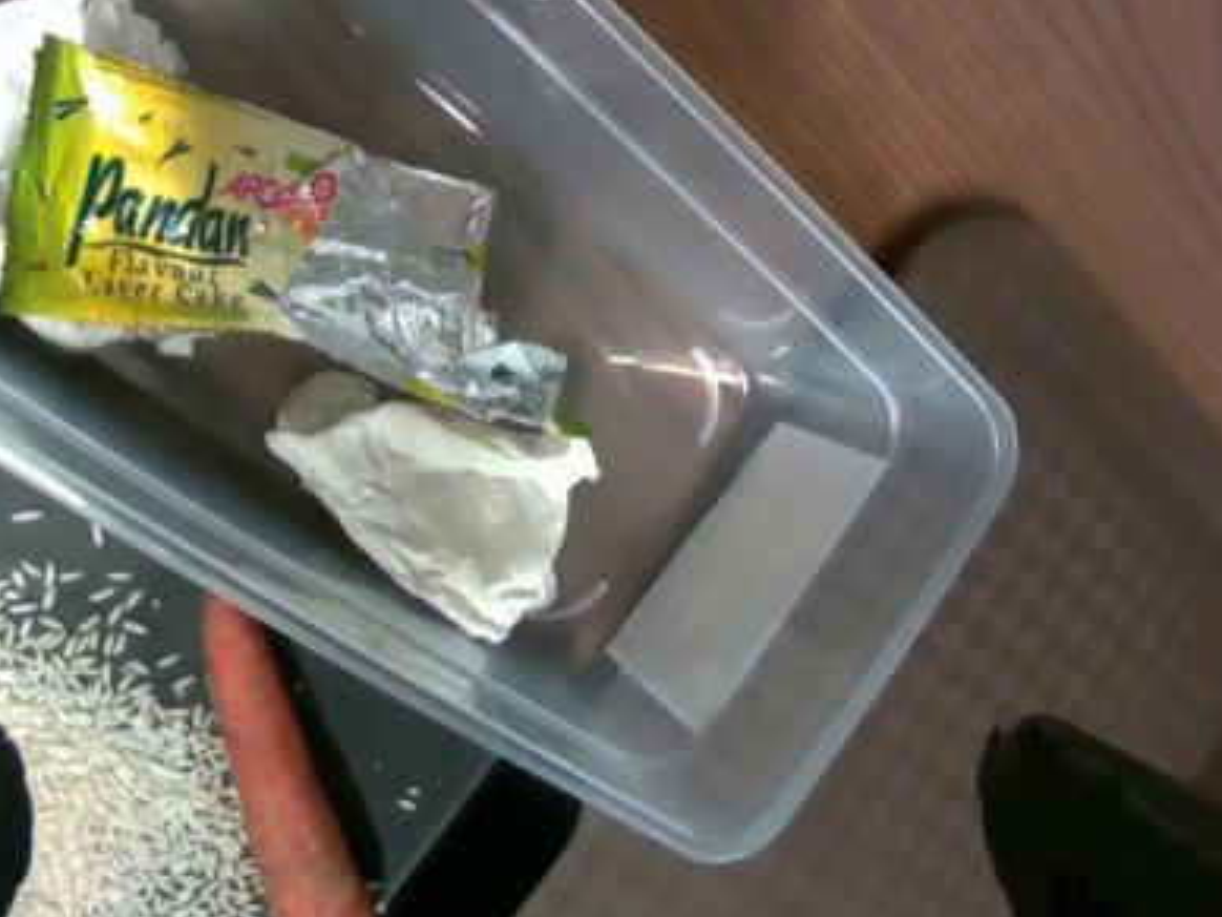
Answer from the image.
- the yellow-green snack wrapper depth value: 22.4 cm
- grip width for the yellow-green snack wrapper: 6.7 cm
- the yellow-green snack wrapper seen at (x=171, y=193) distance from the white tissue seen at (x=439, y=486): 9.6 cm
